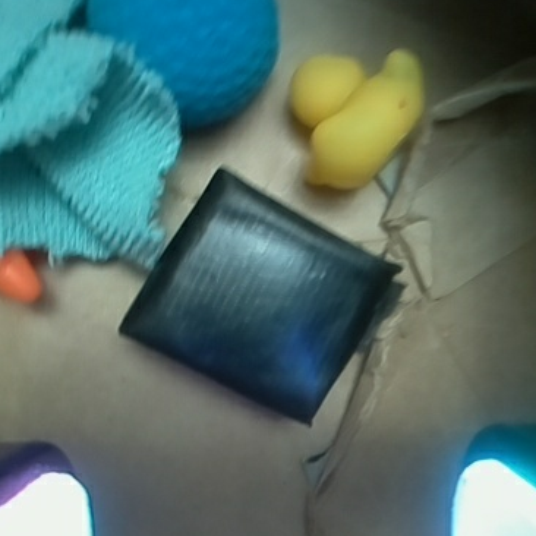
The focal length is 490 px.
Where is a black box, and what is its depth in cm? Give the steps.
Pixel: (262, 293)
Edge pixels: (215, 381), (308, 218)
Span in the image = sqrt((308 - 215)^2 + (381 - 218)^2) = 188 px
Real span ≈ 4.2 cm
Distance from the camera = focal length * real span / span in the image = 490 * 4.2 / 188 = 10.9 cm
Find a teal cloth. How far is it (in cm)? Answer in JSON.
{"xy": [21, 109], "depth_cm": 8.6}
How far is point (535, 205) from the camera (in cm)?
13.6
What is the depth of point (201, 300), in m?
0.106
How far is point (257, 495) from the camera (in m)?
0.127
